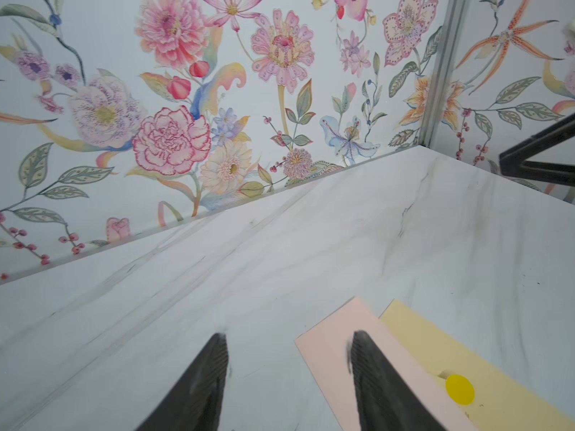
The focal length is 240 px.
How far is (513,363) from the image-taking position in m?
0.278

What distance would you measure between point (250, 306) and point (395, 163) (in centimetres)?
54.0

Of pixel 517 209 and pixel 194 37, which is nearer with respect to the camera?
pixel 194 37

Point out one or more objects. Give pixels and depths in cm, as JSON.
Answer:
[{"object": "yellow envelope", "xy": [491, 372], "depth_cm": 27.3}]

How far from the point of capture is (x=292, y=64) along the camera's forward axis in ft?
1.767

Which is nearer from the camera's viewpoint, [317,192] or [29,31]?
[29,31]

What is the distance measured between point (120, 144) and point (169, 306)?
0.309 m

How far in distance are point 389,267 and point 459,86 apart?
0.611 metres

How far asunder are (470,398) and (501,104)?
672mm

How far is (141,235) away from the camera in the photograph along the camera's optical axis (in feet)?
1.851

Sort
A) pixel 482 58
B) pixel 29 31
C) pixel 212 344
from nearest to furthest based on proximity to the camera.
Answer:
pixel 212 344 → pixel 29 31 → pixel 482 58

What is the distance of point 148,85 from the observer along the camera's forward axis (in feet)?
1.464

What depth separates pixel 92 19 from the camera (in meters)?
0.375

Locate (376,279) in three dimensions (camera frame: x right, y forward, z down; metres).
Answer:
(0.142, 0.384, 0.095)

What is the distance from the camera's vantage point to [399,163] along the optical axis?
26.62 inches

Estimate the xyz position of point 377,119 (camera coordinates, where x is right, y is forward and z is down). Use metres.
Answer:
(0.270, 0.717, -0.270)

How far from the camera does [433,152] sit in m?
0.705

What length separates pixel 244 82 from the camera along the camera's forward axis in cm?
51.3
